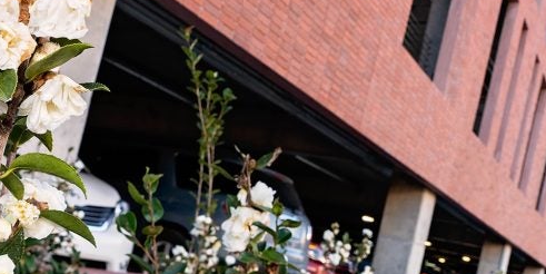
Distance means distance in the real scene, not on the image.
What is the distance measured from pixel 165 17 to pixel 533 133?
15380 mm

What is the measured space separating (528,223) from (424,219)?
887 centimetres

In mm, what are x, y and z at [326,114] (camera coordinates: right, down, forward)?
(644, -273, 8099)

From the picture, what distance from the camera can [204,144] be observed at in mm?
4074

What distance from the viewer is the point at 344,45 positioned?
7821 millimetres

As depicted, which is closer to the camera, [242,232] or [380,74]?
[242,232]

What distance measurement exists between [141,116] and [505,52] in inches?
299

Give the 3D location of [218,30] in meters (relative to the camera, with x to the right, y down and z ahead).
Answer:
(-0.47, -0.91, 5.81)

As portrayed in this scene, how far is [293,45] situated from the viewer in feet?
22.5

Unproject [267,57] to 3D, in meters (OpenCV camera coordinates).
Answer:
(-0.05, -0.77, 6.52)

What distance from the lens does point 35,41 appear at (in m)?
0.96

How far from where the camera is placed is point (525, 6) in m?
14.6

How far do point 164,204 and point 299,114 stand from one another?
202cm

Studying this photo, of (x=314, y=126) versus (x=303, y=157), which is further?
(x=303, y=157)

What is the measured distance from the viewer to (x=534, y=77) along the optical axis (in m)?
17.4

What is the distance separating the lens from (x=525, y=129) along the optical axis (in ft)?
57.1

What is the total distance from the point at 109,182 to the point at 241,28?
3.84 meters

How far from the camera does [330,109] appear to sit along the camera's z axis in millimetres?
7818

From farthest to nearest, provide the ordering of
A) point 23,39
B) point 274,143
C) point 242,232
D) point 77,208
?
point 274,143 → point 77,208 → point 242,232 → point 23,39

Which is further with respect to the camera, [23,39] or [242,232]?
[242,232]

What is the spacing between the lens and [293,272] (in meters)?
8.94

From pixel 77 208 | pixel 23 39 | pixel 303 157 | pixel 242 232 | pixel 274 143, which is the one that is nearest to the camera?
pixel 23 39

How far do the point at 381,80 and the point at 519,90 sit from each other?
799 centimetres
